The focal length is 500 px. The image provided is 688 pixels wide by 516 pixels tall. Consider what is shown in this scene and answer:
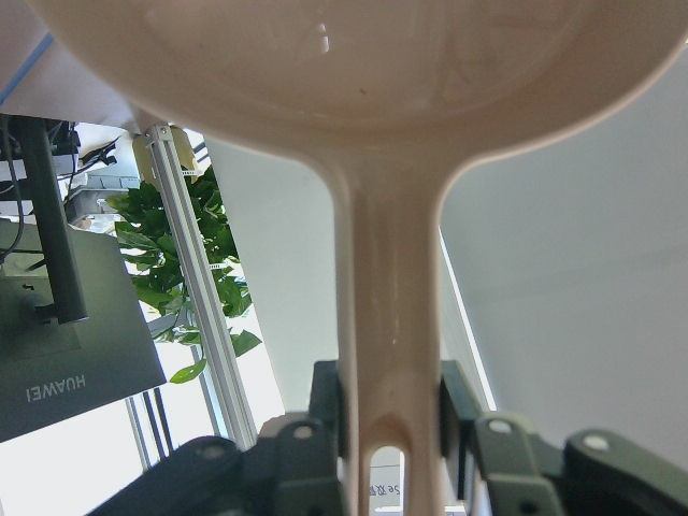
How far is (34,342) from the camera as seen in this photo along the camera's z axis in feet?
2.330

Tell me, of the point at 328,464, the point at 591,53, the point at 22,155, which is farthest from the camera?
the point at 22,155

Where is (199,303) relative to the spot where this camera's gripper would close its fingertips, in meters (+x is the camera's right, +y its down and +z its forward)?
(-0.246, 0.032, 0.608)

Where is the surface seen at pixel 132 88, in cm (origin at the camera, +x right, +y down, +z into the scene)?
(-6.3, -4.8, 14.4)

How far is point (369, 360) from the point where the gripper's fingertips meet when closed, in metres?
0.021

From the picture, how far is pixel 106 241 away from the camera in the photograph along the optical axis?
0.958 m

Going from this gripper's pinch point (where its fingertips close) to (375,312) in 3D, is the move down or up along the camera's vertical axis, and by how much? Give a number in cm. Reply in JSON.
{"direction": "up", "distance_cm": 2.3}

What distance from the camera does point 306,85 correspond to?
19.2 centimetres

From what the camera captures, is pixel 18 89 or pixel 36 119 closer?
pixel 18 89

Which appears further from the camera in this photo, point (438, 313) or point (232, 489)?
point (438, 313)

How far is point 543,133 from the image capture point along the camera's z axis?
0.486 ft

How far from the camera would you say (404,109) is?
0.197 m

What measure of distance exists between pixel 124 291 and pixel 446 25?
2.924 feet

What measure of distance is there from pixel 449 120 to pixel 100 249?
890 mm

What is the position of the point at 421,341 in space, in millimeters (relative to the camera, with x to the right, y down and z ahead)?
(19, 24, 141)

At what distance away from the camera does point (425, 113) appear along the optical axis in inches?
7.77

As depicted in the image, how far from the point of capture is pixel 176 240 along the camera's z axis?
2.567 feet

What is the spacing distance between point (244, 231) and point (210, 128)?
1957 mm

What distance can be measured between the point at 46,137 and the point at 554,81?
2.555 ft

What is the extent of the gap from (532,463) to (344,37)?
0.523 feet

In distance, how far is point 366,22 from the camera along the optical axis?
18.8cm

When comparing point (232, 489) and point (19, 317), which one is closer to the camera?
point (232, 489)

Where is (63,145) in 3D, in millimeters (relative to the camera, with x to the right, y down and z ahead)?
(-459, -177, 796)

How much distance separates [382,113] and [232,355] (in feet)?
2.116

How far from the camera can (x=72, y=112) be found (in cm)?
65.5

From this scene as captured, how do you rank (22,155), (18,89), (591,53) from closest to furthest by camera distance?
(591,53) < (18,89) < (22,155)

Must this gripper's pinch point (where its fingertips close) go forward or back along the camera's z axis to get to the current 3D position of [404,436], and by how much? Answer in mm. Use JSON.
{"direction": "back", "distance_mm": 19}
